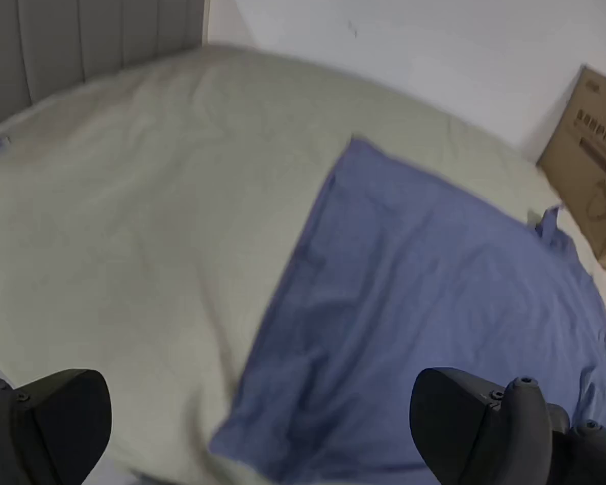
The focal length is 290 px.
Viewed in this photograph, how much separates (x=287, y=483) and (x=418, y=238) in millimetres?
313

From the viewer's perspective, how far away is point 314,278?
285 millimetres

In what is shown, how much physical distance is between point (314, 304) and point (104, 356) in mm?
187

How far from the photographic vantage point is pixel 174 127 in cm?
41.4

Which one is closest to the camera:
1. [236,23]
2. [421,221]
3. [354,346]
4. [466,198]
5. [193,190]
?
[354,346]

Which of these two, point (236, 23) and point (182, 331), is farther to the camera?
point (236, 23)

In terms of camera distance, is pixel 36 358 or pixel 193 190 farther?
pixel 193 190

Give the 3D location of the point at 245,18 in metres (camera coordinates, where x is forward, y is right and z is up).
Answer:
(0.897, -0.198, 0.885)

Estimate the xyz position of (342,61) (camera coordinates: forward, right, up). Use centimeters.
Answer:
(95.4, 16.8, 67.8)

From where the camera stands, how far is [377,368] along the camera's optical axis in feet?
0.765

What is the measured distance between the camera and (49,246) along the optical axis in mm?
220

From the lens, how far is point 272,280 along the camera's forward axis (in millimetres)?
272

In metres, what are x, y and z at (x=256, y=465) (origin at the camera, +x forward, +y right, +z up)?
(0.161, -0.026, -0.155)

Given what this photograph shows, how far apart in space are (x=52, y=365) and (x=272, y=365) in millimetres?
180

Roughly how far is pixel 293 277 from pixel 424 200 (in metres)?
0.277

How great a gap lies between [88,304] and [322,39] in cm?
111.6

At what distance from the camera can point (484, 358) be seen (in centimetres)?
26.6

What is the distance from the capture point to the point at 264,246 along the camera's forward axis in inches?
11.71

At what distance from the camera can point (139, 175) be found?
32.2cm

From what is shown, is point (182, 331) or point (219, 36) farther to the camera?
point (219, 36)

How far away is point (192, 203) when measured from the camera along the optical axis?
311mm

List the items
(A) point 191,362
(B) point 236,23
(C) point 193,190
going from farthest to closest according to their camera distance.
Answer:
(B) point 236,23, (C) point 193,190, (A) point 191,362

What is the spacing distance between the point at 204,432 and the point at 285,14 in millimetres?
1212
